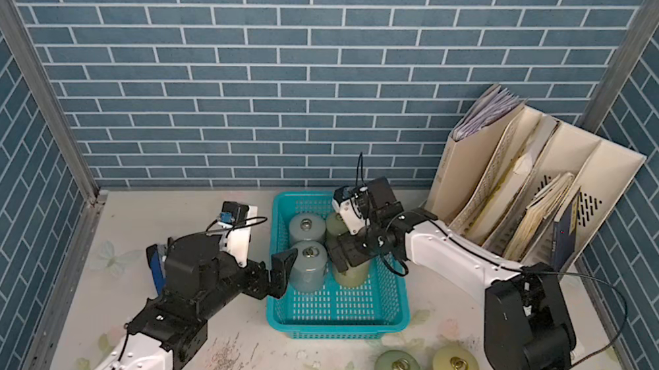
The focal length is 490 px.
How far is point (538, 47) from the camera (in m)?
0.982
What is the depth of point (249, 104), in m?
1.080
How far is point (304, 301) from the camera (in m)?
1.034
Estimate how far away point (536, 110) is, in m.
1.018
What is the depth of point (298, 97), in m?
1.072
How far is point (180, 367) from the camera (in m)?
0.603
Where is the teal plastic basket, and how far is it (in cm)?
(284, 207), 108.7 cm
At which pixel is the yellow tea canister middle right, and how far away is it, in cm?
(355, 275), 102.7 cm
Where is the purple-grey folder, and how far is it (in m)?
(498, 101), 0.991 m
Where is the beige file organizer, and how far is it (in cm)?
(542, 189), 94.1 cm
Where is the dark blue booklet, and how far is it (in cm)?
(563, 245), 97.8 cm
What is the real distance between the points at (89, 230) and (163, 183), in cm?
21.6
